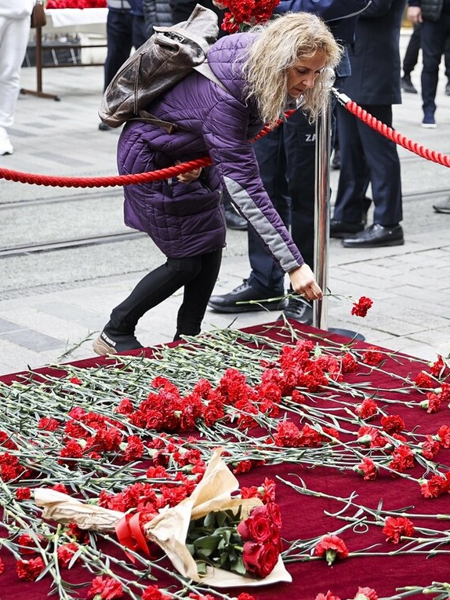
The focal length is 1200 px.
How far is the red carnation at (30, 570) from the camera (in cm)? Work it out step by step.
Endpoints: (16, 567), (45, 567)
True size ~ 6.8 cm
Size in pixels = 45 - 16 = 29 px
Distance from the camera = focal length * true size / size in pixels = 1200 * 6.8 / 29 = 281.4 cm
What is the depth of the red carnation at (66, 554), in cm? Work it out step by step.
Endpoints: (67, 543), (67, 568)
True size ~ 6.1 cm
Size in pixels = 568 - 543 = 25 px
Distance from the camera = focal length * true size / size in pixels = 1200 * 6.1 / 25 = 292.8 cm
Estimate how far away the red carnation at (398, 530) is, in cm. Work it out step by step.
Endpoints: (382, 530), (414, 530)
True size ~ 8.2 cm
Size in pixels = 414 - 382 = 32 px
Distance from the camera = focal length * true size / size in pixels = 1200 * 8.2 / 32 = 307.5 cm
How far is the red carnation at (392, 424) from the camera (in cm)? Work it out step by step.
Endpoints: (381, 425), (405, 425)
True size ~ 7.5 cm
Size in pixels = 405 - 381 = 24 px
Distance from the camera = focal length * true size / size in pixels = 1200 * 7.5 / 24 = 375.0 cm
